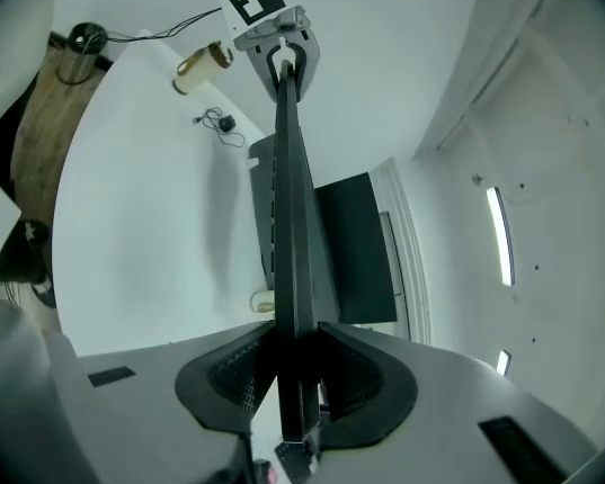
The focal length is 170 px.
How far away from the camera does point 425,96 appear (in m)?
1.305

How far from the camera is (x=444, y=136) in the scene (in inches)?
85.98

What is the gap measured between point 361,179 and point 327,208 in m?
0.182

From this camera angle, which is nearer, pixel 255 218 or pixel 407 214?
pixel 255 218

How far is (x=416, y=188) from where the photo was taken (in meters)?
2.770

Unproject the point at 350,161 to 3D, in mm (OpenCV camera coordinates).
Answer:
(801, -1331, 2601)

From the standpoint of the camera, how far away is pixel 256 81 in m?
0.828

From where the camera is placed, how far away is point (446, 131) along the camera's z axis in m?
2.018

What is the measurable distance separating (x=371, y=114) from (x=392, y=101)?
278 millimetres

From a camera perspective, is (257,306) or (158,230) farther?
(257,306)

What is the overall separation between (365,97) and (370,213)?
5.078 ft

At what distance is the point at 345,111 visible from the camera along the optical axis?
4.943 ft

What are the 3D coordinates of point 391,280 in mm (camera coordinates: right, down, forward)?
(342, 151, 607)

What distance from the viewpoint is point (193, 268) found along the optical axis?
0.373m

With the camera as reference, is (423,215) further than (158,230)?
Yes

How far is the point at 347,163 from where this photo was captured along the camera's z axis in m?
2.658

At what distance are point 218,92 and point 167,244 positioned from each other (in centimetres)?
65.9
